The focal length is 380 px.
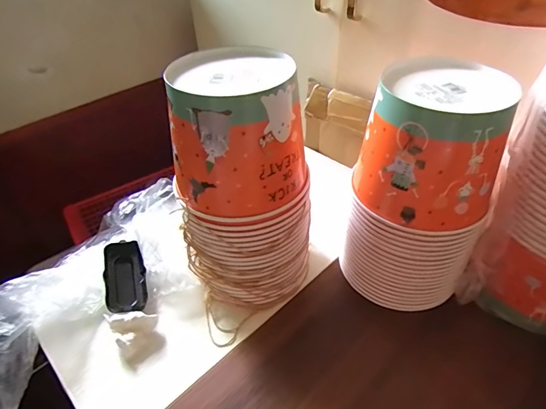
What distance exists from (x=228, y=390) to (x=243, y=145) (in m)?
0.274

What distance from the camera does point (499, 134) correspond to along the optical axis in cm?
35.2

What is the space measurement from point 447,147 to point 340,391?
285mm

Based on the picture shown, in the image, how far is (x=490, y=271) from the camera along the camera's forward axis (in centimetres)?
43.5

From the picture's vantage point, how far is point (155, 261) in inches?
21.02

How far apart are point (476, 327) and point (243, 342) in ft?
0.958

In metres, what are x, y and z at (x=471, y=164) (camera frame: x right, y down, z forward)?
(0.190, -0.038, 0.359)

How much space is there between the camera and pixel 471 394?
1.333ft

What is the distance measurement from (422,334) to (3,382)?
514mm

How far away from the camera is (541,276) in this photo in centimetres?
40.9

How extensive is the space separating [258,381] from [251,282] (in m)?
0.112

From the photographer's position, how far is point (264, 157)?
37.4 cm

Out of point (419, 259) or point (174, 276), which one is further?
point (174, 276)

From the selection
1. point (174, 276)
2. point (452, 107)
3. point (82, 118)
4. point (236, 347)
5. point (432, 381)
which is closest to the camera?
point (452, 107)

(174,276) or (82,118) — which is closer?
(174,276)

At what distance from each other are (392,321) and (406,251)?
0.102 meters

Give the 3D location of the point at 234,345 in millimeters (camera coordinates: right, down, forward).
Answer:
(-49, 176, 468)

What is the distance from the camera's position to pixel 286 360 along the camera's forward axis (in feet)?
1.470

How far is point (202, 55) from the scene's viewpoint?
42.5 centimetres

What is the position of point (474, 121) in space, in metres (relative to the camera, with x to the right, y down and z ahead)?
(0.187, -0.077, 0.348)

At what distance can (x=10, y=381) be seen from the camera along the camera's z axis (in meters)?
0.454

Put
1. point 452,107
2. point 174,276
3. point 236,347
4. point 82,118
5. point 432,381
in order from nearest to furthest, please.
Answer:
point 452,107 → point 432,381 → point 236,347 → point 174,276 → point 82,118

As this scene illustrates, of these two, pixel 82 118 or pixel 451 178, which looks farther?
pixel 82 118
